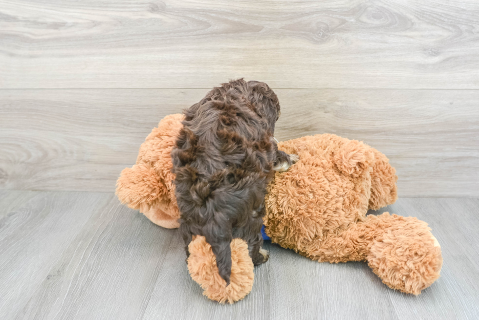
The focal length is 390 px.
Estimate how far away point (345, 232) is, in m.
0.602
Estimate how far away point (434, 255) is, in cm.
53.7
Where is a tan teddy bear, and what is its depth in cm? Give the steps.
Pixel: (300, 212)
Endpoints: (119, 182), (437, 241)
Size in the image = sqrt((437 - 119)**2 + (241 - 182)**2) = 323 px
Actual size ~ 50.0 cm
Depth = focal length * actual size / size in the image = 390 * 50.0 / 323 = 60.4 cm
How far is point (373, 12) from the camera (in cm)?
68.5
